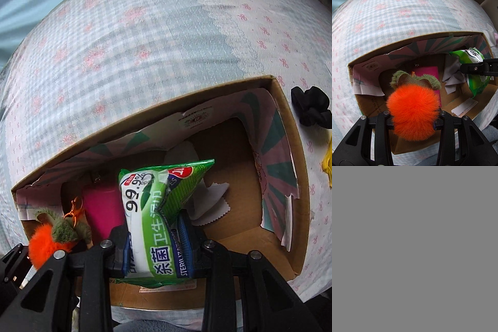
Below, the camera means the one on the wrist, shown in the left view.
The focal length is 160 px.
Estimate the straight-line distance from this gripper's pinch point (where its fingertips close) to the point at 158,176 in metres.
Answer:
0.047

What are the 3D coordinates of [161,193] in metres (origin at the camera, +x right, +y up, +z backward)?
(-0.002, -0.016, -0.089)

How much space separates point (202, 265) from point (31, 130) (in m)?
0.385

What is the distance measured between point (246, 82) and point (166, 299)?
19.2cm

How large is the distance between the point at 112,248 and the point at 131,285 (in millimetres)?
122

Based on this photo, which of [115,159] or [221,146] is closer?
[221,146]

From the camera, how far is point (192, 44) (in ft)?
0.536

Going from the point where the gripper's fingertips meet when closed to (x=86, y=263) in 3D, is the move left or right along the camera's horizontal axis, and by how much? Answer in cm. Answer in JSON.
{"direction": "left", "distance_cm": 3.1}

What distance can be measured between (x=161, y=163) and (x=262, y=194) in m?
0.127

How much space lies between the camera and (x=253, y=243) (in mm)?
141

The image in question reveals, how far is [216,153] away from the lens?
0.173 m

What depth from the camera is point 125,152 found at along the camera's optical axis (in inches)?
6.32

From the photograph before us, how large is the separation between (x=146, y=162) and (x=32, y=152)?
0.276 metres

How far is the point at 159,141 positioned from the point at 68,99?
19.7cm

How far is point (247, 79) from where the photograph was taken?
0.074 metres

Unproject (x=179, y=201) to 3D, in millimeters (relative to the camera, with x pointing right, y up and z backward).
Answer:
(10, -23, -103)

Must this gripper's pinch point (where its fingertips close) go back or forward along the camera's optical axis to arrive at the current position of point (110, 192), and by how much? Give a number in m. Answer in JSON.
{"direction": "forward", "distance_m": 0.042}

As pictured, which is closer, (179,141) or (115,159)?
(179,141)

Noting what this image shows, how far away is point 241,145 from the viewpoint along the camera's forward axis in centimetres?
16.5

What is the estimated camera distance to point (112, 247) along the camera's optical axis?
7.1 centimetres

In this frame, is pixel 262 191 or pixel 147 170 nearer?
pixel 147 170

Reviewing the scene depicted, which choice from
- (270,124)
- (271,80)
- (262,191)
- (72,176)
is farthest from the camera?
(72,176)

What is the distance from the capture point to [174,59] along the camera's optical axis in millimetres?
172

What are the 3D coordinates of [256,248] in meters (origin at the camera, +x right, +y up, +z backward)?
(0.100, -0.088, -0.132)

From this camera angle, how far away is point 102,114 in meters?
0.202

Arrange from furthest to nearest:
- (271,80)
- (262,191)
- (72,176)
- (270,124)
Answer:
(72,176) → (262,191) → (270,124) → (271,80)

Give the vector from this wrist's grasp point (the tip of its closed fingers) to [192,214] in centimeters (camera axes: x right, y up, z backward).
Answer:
(3.7, -1.0, -4.2)
